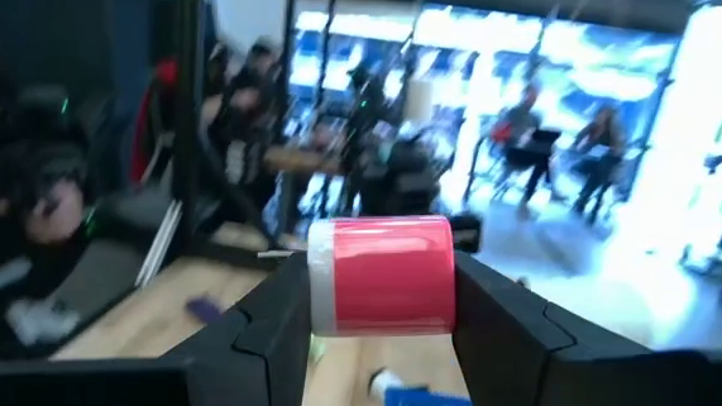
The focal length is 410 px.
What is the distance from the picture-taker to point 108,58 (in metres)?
2.633

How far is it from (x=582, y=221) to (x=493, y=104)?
134.5 cm

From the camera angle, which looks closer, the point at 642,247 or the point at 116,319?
the point at 116,319

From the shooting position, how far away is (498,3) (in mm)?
3508

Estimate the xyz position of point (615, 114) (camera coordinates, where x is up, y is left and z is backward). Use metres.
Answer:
(0.782, -2.241, -3.674)

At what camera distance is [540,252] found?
3.047m

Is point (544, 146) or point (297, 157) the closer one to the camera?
point (297, 157)

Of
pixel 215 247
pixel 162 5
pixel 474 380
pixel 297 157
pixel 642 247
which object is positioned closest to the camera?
pixel 474 380

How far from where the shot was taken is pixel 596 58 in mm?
3582

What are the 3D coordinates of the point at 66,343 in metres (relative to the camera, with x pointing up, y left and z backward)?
(-0.185, 0.388, -0.521)

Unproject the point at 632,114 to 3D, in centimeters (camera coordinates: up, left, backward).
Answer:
(78.2, -239.7, -367.5)

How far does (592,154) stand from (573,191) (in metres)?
0.357

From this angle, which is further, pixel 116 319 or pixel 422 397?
pixel 116 319

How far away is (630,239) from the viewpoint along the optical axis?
3535mm

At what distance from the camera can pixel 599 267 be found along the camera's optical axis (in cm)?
293.7

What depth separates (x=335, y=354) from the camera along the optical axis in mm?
589

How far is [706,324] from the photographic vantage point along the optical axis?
8.253 ft

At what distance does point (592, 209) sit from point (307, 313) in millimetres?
4264

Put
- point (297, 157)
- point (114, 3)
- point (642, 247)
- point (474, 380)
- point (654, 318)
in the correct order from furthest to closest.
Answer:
point (642, 247)
point (114, 3)
point (297, 157)
point (654, 318)
point (474, 380)

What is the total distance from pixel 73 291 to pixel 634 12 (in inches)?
169.27

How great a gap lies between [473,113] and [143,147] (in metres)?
2.745

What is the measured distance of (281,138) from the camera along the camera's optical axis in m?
2.069

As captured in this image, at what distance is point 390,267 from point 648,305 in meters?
0.597
